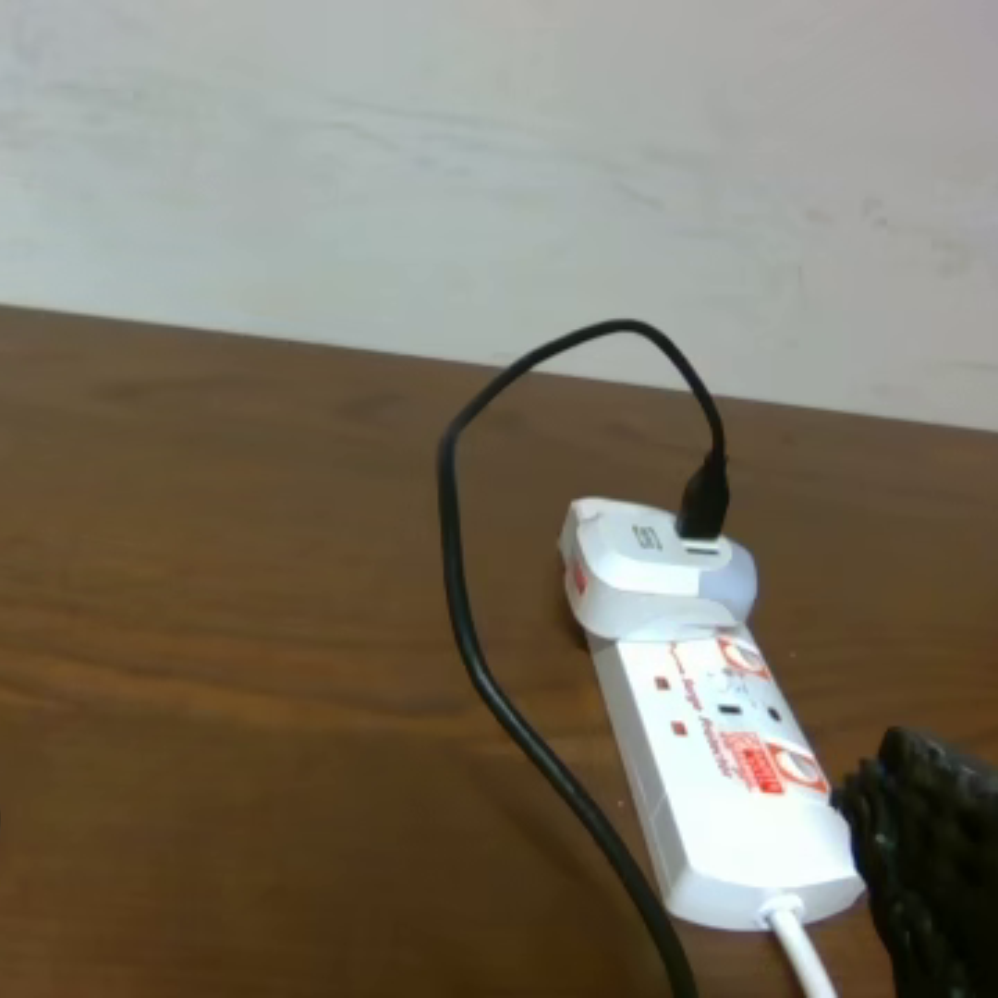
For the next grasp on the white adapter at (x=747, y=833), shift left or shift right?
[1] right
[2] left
1
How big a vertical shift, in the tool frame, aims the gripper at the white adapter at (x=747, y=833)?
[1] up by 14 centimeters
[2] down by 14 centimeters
2
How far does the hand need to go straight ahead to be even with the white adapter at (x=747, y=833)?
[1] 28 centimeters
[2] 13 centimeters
2
